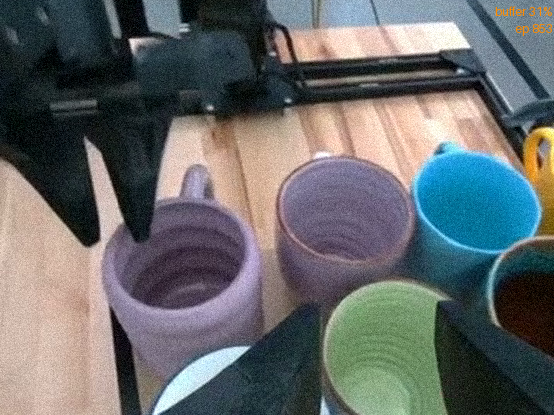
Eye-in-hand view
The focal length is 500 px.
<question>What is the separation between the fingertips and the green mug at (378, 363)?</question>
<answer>~21.0 cm.</answer>
